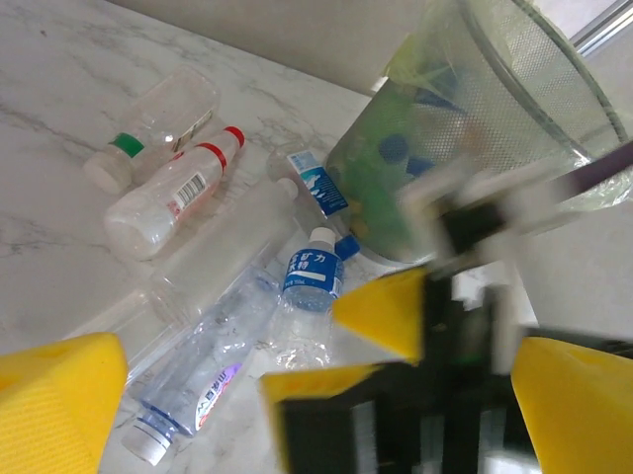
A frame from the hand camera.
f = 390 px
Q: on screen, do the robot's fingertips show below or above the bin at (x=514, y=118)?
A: below
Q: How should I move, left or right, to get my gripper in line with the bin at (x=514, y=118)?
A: right
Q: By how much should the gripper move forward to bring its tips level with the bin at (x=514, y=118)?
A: 260 mm
